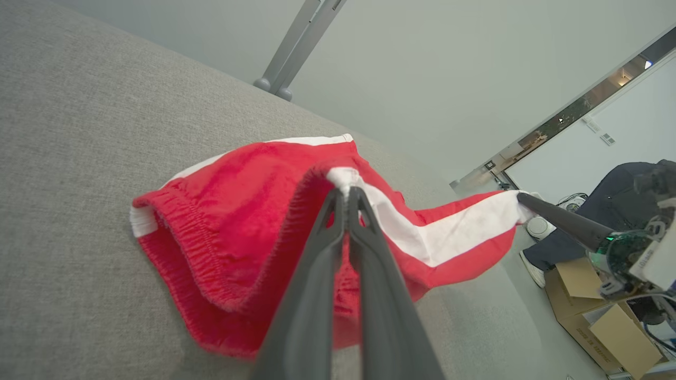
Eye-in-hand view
Tell me if the elastic waistband located at (x=177, y=235) is farther away than the spot at pixel (x=592, y=143). Yes or no?
Answer: No
Is the spot at pixel (x=337, y=116) nearer the camera than the spot at pixel (x=481, y=348), or is it the reverse?
Answer: The spot at pixel (x=481, y=348)
depth from camera for the spot at pixel (x=538, y=117)
Answer: 1.056m
Distance of the spot at pixel (x=322, y=107) from the lens?
Answer: 0.785m
Distance of the spot at pixel (x=374, y=69) from camera < 1m? Yes or no?
Answer: Yes
depth of the spot at pixel (x=209, y=336)
Answer: 0.146m
Based on this photo, what's the distance between the elastic waistband located at (x=177, y=235) and the spot at pixel (x=322, y=107)?
Answer: 0.678m
